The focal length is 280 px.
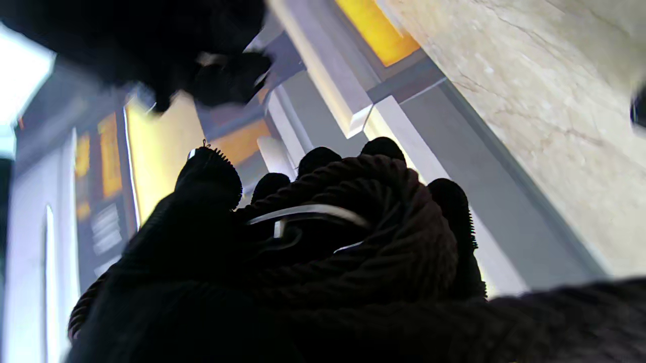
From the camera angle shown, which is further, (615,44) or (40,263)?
(40,263)

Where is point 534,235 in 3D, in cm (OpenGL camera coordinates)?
(28.2, -5.7, -35.2)

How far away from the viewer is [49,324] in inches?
23.81

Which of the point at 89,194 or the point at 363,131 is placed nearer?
the point at 363,131

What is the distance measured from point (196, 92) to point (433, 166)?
0.35 meters

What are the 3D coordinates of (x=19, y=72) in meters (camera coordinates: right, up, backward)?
(-0.975, 0.392, -0.887)

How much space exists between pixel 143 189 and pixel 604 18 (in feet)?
2.33

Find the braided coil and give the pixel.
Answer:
(383, 241)

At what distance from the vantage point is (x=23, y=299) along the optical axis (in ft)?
2.17

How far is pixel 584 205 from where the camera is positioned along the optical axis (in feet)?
0.95

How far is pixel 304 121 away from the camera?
1.646ft

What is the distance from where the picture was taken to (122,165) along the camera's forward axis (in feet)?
2.15

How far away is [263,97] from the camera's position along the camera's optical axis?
1.794 ft

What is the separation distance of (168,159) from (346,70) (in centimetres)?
41.6

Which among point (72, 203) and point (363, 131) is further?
point (72, 203)

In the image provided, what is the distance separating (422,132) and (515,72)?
17.1 cm

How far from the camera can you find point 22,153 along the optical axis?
2.804ft

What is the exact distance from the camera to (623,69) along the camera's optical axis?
159mm
